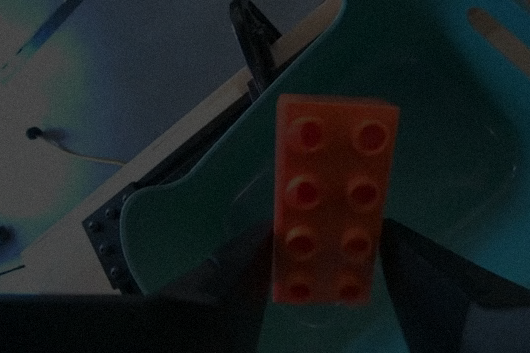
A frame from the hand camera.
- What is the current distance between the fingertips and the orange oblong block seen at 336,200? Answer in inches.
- I estimate 0.8in.
